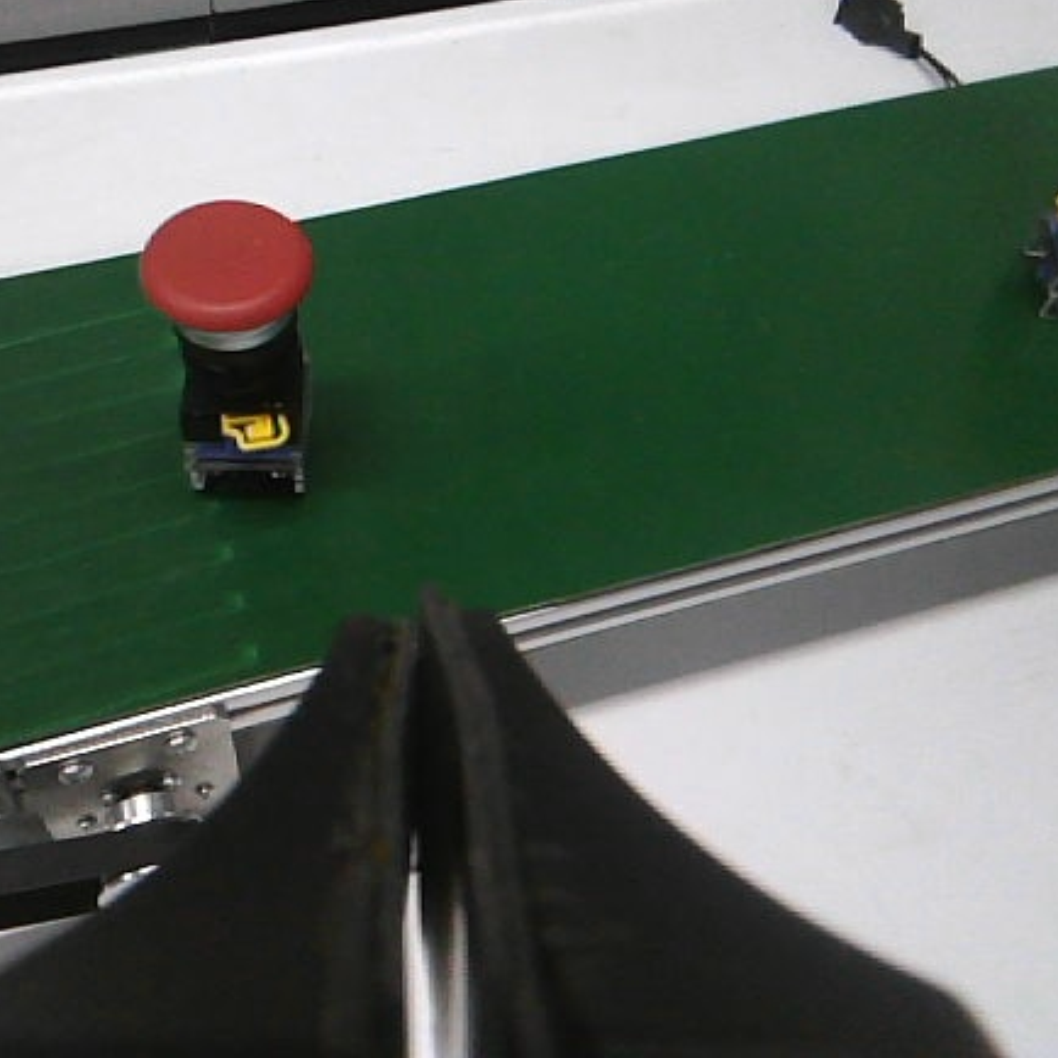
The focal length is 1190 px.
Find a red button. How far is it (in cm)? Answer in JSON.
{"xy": [227, 266], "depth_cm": 25.6}
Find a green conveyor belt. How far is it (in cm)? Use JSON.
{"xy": [608, 374], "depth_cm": 34.1}
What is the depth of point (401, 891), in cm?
7.9
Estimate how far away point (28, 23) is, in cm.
51.1
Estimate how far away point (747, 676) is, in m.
0.364
